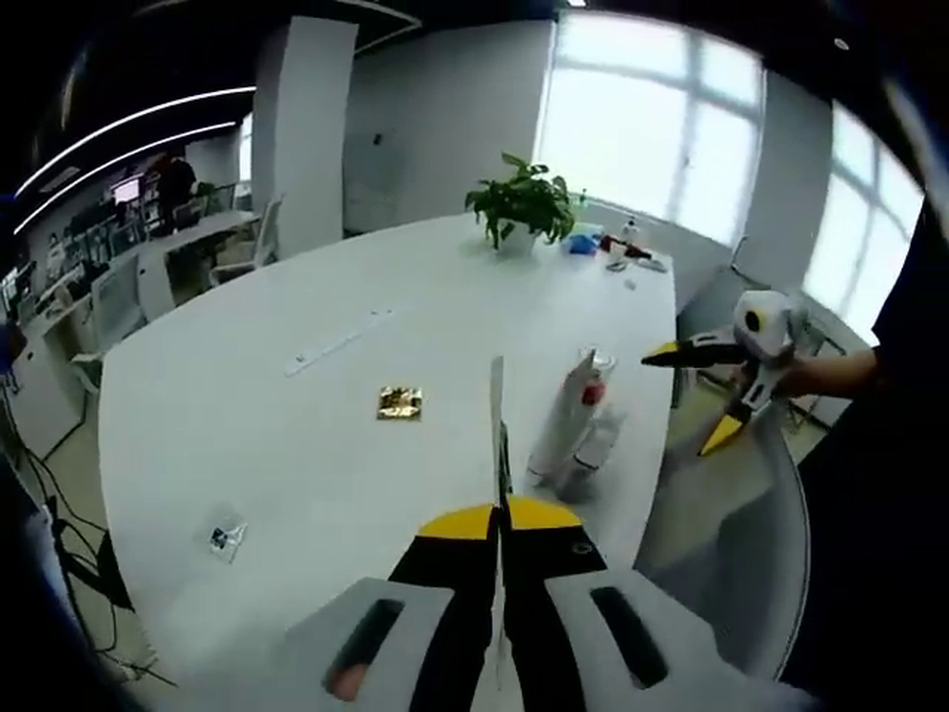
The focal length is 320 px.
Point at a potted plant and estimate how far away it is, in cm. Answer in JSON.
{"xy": [522, 206], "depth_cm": 91.5}
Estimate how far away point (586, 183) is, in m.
2.103
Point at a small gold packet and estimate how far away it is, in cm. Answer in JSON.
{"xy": [401, 404], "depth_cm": 44.8}
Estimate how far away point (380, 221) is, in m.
3.180
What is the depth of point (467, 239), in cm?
120.6
